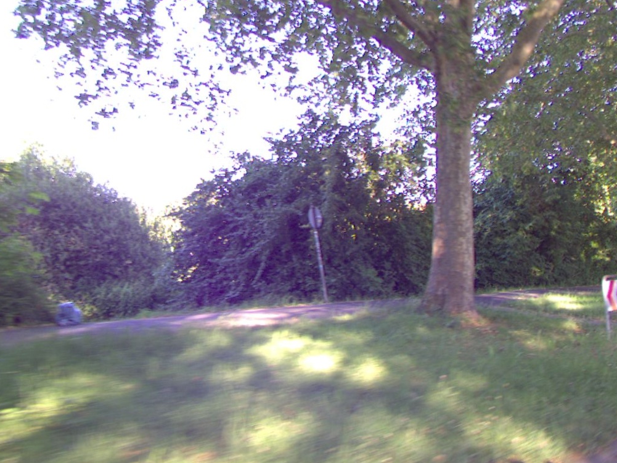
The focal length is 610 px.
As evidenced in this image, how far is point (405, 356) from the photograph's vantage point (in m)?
7.99

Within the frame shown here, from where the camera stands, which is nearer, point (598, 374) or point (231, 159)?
point (598, 374)

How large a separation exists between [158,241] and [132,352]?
22.2m

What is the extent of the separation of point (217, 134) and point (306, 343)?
26.8 feet

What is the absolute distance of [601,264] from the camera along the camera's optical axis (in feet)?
134

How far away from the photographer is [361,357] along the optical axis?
296 inches

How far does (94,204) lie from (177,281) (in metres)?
6.23

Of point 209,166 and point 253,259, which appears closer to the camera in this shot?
point 253,259

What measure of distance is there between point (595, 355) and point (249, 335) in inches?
176

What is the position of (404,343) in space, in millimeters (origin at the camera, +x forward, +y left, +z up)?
(9367, -1375, -1598)

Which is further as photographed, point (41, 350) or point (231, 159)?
point (231, 159)

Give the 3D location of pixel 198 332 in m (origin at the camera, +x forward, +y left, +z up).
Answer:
(8.41, 1.54, -1.36)

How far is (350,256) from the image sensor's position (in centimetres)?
2126

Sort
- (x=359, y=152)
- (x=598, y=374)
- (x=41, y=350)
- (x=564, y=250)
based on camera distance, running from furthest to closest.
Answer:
(x=564, y=250) > (x=359, y=152) > (x=598, y=374) > (x=41, y=350)

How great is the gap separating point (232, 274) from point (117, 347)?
1304 centimetres

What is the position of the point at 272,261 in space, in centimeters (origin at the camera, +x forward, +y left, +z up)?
(2069, 124, -97)

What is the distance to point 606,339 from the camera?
10.1m

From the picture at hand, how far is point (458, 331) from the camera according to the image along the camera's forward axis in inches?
409

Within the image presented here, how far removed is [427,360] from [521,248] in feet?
75.9

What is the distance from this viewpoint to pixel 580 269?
3949 cm

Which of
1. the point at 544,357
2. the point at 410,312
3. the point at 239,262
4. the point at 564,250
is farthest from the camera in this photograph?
the point at 564,250

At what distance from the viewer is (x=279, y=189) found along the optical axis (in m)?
21.1

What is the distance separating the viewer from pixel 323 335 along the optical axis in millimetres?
9363
